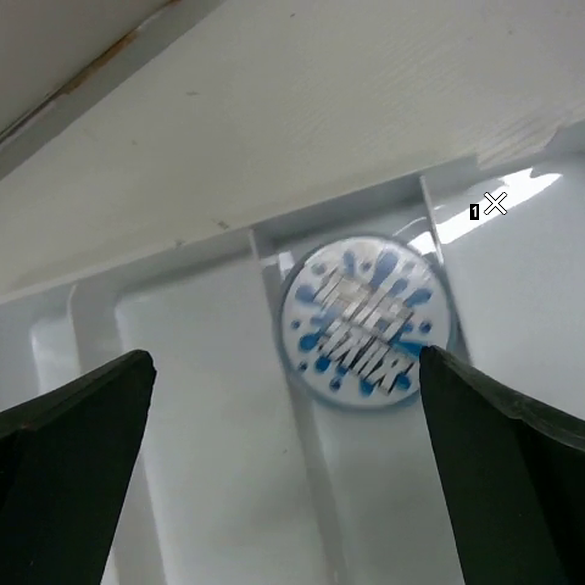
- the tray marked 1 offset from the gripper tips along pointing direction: 96 millimeters.
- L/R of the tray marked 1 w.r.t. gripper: Right.
